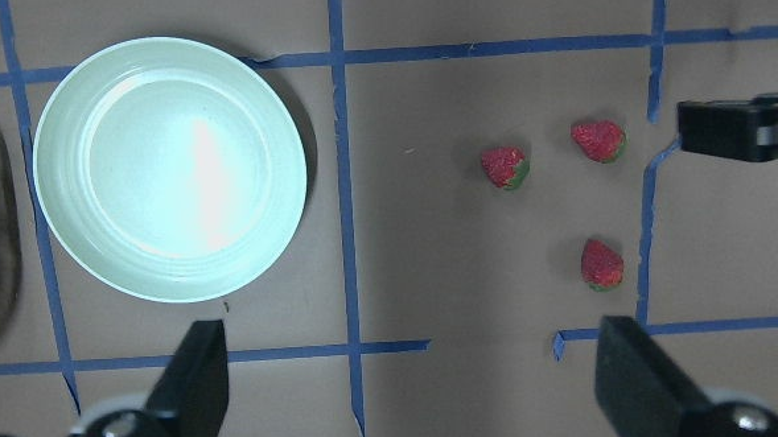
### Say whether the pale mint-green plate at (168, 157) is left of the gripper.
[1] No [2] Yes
2

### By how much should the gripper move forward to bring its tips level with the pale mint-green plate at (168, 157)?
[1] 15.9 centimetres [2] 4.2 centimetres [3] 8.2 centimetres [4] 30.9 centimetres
4

